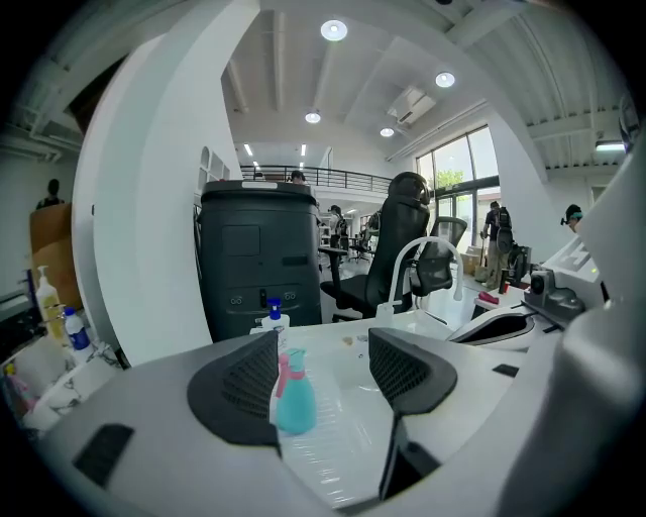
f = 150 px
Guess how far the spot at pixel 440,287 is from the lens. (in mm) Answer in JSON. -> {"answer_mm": 1029}
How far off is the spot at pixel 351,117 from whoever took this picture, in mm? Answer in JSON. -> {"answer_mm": 3906}
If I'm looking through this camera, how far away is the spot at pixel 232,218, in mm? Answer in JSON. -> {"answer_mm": 515}
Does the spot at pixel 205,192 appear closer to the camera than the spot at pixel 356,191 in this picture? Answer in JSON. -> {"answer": true}
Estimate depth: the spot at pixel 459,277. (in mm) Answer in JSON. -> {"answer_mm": 346}
